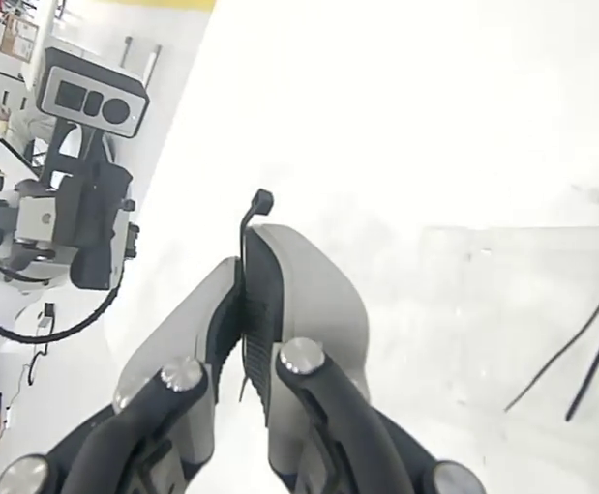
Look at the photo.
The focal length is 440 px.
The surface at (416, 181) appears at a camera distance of 11.4 inches.
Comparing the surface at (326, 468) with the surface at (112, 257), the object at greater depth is the surface at (112, 257).
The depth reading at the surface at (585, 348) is 8.3 inches.
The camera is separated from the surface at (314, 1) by 16.3 inches.
